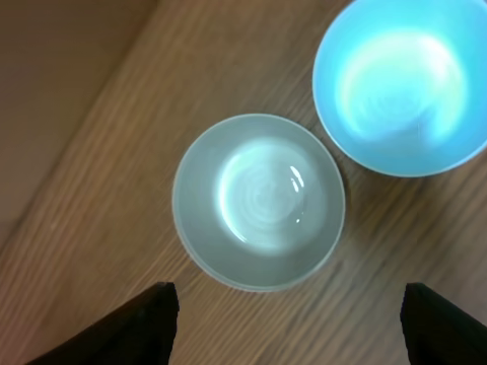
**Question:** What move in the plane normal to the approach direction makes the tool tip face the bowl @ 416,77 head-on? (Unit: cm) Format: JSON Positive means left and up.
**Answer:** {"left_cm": -9.7, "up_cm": 4.0}

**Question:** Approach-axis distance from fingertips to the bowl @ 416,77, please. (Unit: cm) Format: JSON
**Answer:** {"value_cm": 18.1}

